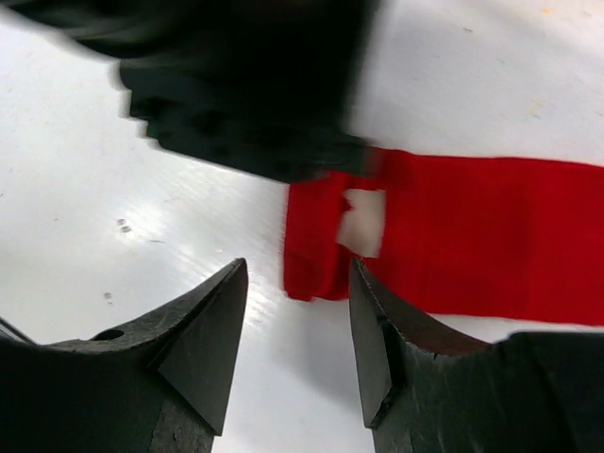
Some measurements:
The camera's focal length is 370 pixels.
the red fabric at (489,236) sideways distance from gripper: 9.8 cm to the right.
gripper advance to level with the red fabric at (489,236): 3.7 cm.
